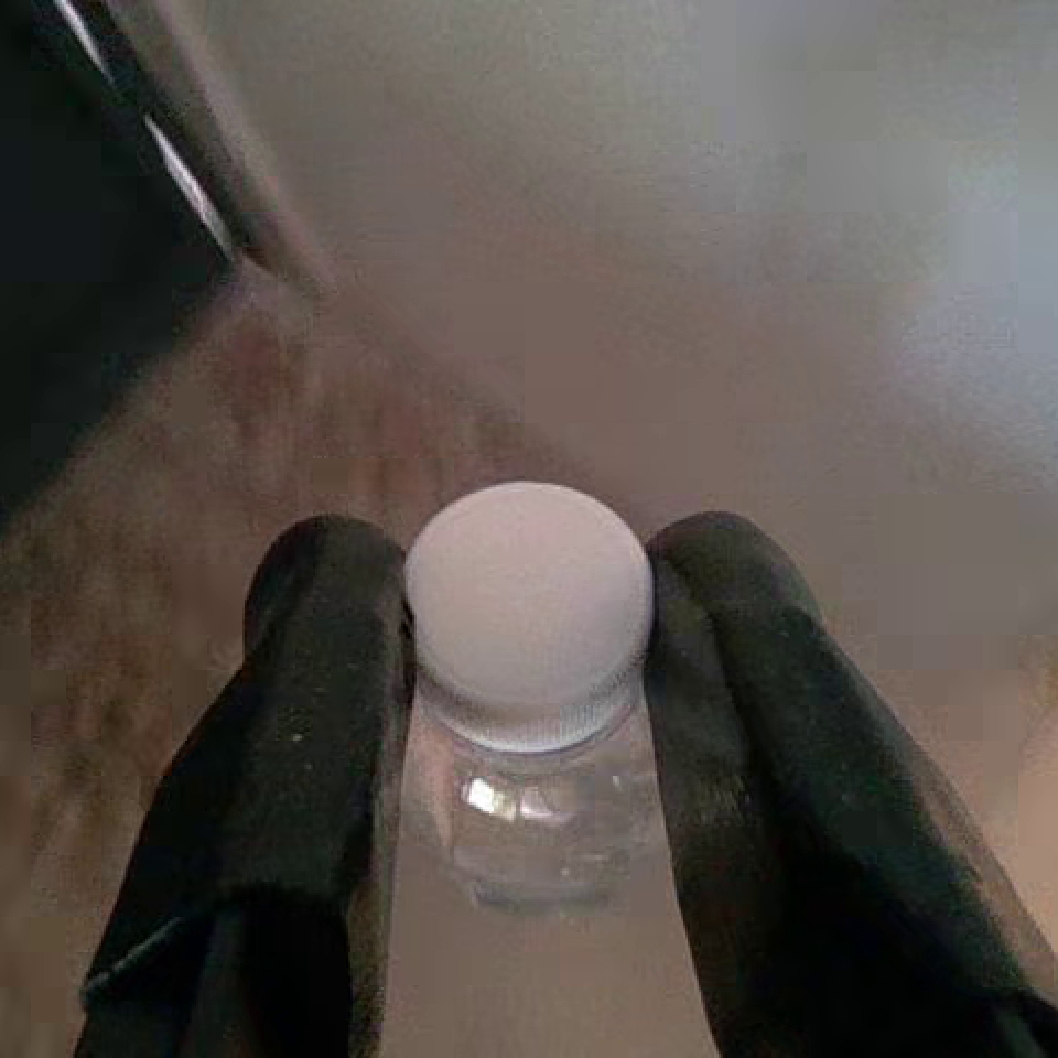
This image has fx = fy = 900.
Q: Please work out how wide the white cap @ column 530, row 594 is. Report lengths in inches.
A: It measures about 0.9 in.
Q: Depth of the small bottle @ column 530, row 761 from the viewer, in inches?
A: The depth is 3.8 in.
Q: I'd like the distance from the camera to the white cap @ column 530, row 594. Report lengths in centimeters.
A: Roughly 9.1 cm from the viewpoint.
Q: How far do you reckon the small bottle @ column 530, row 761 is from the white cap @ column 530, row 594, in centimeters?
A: About 1.9 cm.
